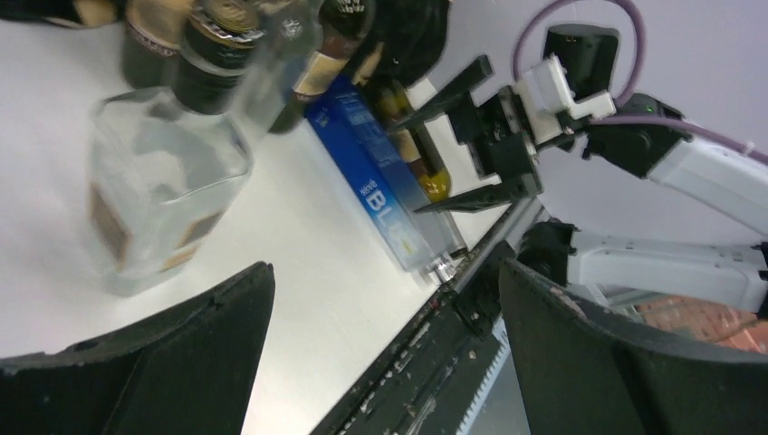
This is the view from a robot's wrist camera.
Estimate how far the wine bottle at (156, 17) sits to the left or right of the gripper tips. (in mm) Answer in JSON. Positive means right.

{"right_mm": -196}

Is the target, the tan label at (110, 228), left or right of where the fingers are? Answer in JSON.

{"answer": "left"}

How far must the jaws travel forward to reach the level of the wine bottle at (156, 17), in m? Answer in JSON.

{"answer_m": 0.265}

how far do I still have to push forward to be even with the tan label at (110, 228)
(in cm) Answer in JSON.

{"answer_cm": 7.0}

